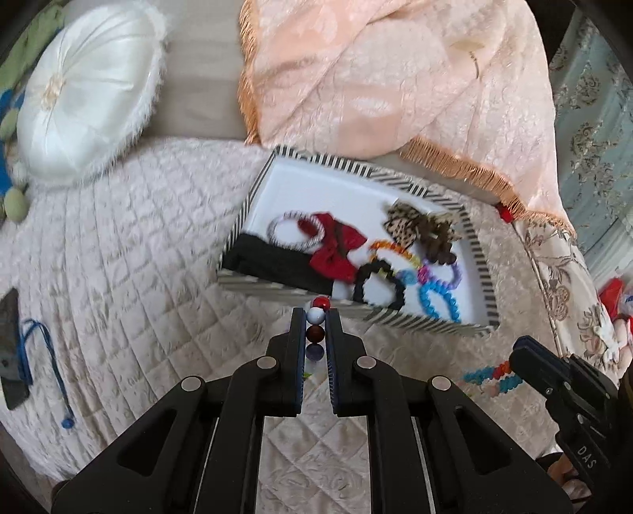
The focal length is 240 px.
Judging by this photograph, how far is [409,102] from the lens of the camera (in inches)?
12.57

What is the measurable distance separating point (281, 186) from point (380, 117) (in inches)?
8.02

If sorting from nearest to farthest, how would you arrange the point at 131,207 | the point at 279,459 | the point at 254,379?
the point at 254,379, the point at 279,459, the point at 131,207

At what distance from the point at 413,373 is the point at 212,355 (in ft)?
0.64

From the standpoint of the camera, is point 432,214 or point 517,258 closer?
point 432,214

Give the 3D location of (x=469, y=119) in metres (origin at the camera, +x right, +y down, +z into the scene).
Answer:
(0.291, -0.259, 0.329)

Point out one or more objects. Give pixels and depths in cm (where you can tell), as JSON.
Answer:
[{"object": "peach fringed blanket", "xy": [376, 79], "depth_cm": 31.1}, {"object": "white round cushion", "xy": [87, 87]}, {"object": "quilted cream bedspread", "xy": [139, 257], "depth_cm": 22.4}, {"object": "blue cord", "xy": [24, 362]}]

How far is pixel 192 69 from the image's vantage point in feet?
1.00

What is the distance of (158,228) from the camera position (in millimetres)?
253

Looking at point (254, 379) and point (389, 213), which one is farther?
point (389, 213)

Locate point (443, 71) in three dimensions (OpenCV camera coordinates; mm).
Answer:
(226, -326, 282)

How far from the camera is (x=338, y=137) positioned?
37.4 centimetres

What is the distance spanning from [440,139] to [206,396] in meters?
0.48

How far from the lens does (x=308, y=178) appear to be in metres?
0.35

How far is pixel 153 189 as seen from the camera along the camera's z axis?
0.939ft

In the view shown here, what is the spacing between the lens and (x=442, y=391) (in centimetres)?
6.2

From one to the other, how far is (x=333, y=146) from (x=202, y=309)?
0.33m

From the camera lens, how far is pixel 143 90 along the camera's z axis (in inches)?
9.41
